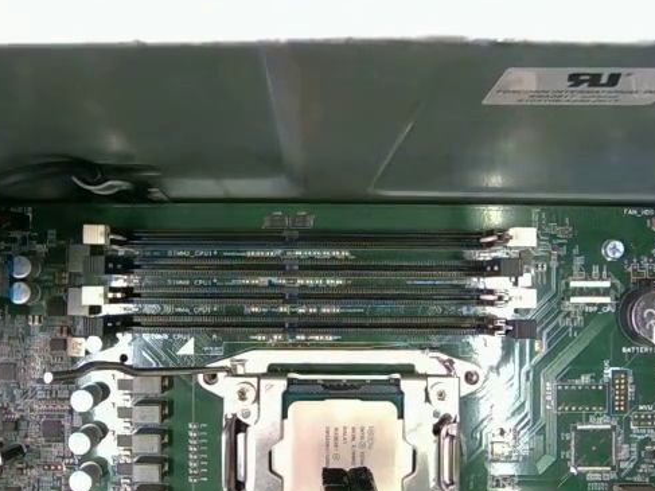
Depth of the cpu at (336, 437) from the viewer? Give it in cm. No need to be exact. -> around 18 cm
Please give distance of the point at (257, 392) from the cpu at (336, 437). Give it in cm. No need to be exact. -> around 3 cm
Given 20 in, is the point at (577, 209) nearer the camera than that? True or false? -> true
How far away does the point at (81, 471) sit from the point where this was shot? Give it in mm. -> around 176 mm
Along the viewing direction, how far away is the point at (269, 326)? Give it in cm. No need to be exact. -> around 19 cm
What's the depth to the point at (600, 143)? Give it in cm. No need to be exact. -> around 12 cm
